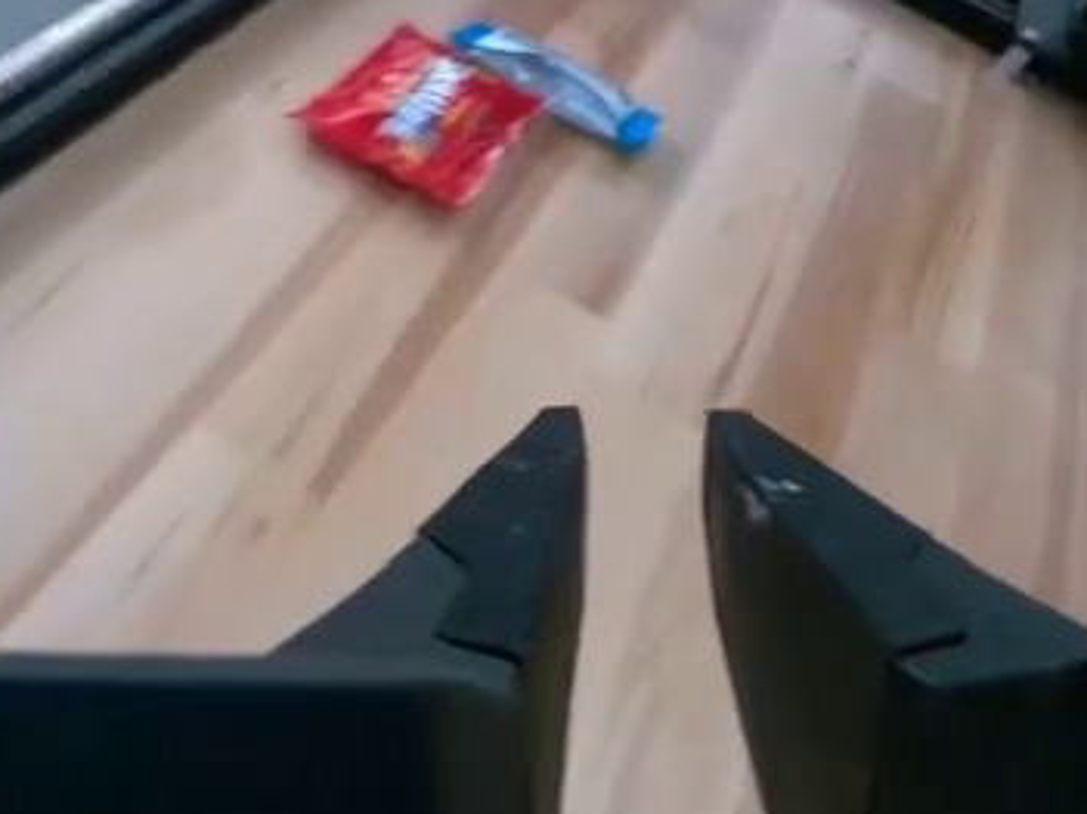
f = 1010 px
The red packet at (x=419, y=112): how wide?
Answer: 6.6 cm
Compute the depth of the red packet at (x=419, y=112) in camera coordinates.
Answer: 37.8 cm
